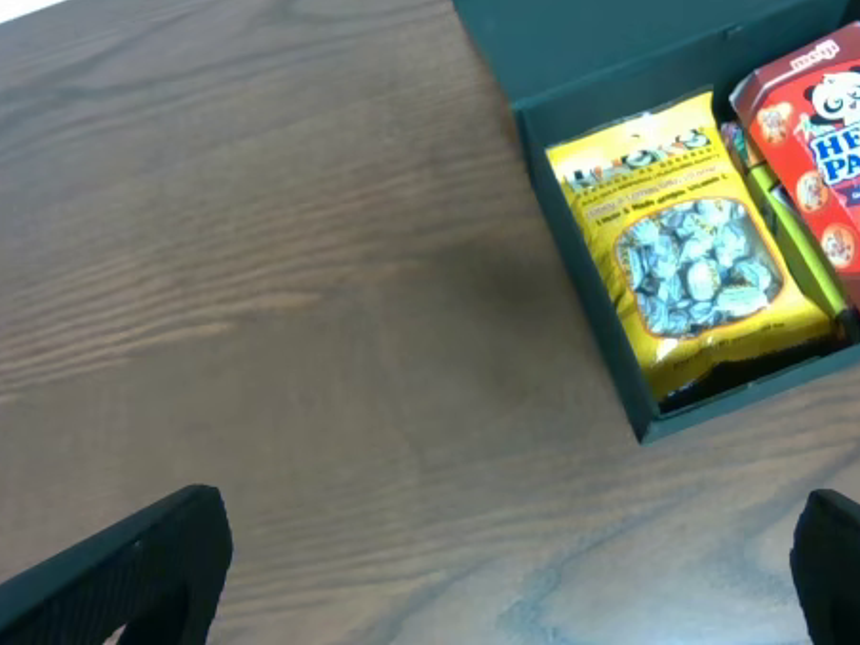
Is the yellow packet at 714,309 beyond where the jaws end up after a 10 cm advance along their pointing direction? (yes/no)
yes
Should the hand be moved left or right to match up with the yellow packet at 714,309?
Confirmed: right.
